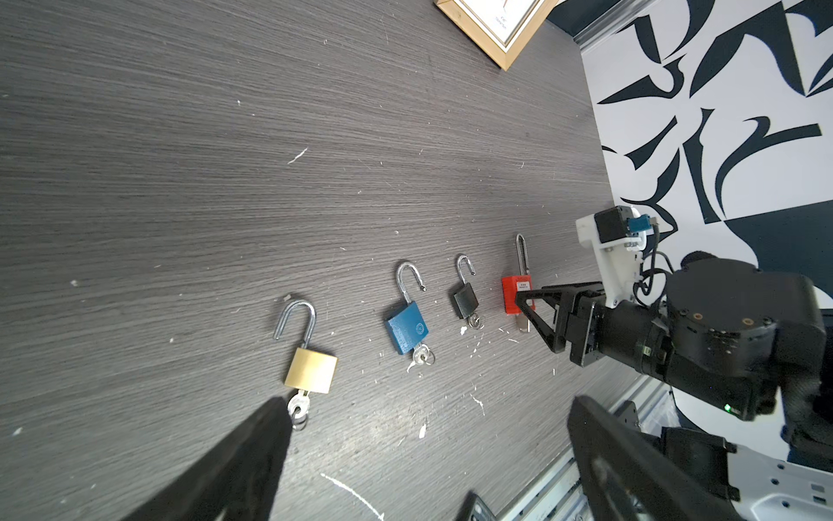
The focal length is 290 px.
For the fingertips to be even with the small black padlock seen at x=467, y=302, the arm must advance 21 centimeters.
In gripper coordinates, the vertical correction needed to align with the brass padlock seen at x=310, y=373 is 10 centimeters down.
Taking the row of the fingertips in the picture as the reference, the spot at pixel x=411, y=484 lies below it.
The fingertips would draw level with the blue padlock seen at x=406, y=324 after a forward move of 16 centimeters.
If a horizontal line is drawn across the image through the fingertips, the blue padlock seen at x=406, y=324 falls above it.
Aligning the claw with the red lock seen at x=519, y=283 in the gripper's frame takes 13 centimeters right and 12 centimeters down.
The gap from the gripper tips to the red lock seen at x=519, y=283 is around 31 centimeters.
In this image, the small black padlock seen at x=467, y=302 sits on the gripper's right.
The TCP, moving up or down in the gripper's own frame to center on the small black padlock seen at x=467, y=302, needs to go 11 centimeters down.
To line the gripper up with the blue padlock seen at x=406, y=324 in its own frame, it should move 2 centimeters left and 10 centimeters down.
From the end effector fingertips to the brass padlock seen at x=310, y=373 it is 17 centimeters.
